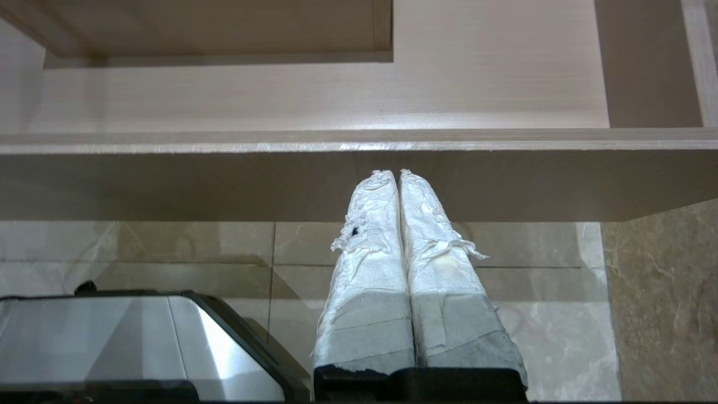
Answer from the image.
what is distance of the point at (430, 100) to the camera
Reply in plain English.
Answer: It's roughly 437 mm from the lens.
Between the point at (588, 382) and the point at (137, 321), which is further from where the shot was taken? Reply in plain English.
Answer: It's the point at (588, 382).
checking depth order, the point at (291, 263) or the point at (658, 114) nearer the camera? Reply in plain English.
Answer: The point at (658, 114) is closer.
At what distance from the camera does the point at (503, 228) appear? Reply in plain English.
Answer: Roughly 642 mm.
